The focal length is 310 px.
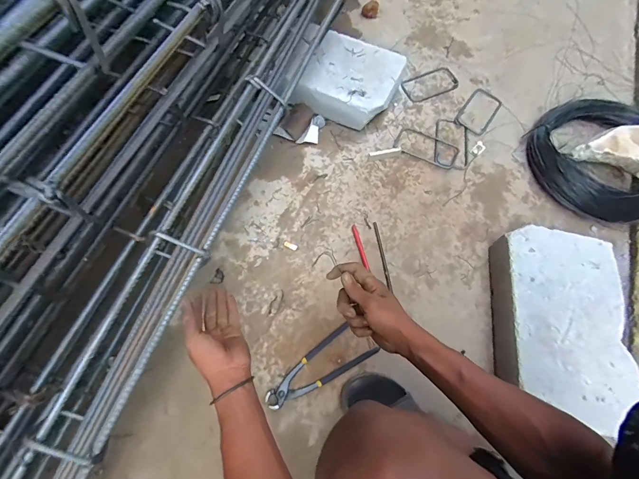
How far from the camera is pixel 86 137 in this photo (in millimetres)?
261

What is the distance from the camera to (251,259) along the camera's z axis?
0.631 metres

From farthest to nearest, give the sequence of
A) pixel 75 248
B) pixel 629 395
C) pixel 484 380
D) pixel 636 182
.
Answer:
pixel 636 182 → pixel 629 395 → pixel 75 248 → pixel 484 380

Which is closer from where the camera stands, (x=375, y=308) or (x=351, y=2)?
(x=375, y=308)

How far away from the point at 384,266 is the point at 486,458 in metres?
0.412

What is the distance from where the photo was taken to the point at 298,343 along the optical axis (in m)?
0.579

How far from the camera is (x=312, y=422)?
1.765ft

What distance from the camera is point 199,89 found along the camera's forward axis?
534mm

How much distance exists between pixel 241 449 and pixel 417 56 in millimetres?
934

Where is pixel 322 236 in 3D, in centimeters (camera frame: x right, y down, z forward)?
(0.5, -0.5, 65.4)

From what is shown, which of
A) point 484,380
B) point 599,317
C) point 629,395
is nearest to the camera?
point 484,380

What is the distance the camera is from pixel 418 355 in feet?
1.335

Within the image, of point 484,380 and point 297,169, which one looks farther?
point 297,169

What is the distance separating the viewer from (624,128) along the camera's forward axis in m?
0.645

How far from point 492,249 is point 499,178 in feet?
0.619

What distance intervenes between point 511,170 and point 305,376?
2.071 ft

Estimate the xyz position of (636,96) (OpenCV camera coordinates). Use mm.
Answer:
(784, -352, 778)

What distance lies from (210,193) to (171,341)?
265 millimetres

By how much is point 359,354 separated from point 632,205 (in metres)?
0.637

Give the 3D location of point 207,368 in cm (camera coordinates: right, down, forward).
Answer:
(-14.3, 16.5, 40.2)

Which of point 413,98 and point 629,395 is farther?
point 413,98

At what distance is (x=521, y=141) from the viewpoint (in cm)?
73.9

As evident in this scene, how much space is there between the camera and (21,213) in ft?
0.770
